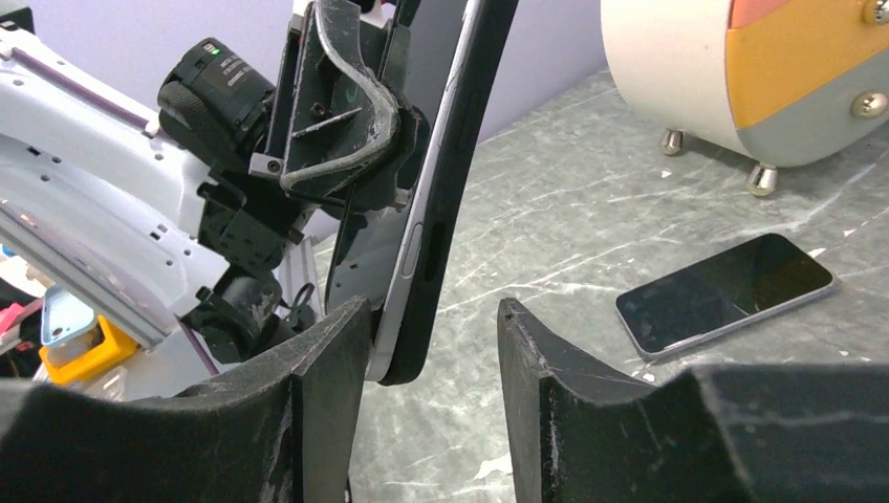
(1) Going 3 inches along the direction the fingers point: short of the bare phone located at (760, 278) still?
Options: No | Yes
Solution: Yes
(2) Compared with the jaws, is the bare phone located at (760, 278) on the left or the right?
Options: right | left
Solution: right
